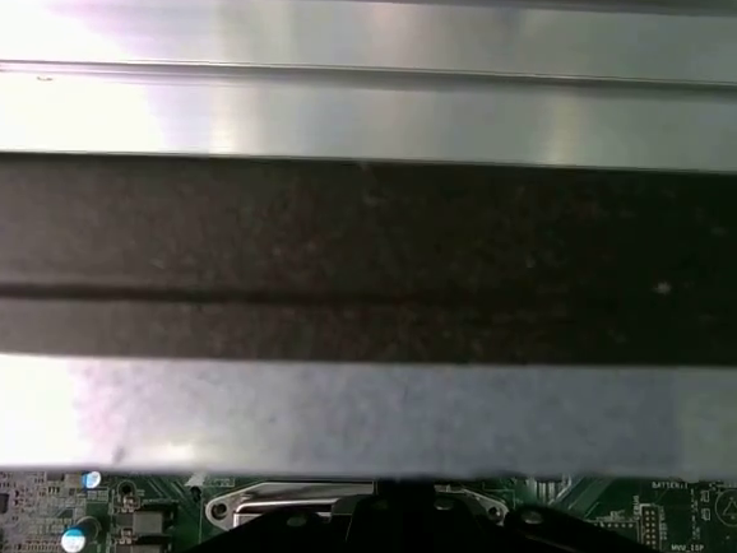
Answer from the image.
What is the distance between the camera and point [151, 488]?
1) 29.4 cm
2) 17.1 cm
2) 17.1 cm

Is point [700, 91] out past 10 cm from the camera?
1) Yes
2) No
1) Yes

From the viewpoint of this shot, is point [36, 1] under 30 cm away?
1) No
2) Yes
2) Yes

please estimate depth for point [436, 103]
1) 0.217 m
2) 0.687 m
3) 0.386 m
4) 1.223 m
1) 0.217 m

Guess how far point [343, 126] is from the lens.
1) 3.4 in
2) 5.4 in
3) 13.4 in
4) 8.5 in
4) 8.5 in

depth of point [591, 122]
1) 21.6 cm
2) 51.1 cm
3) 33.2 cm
1) 21.6 cm

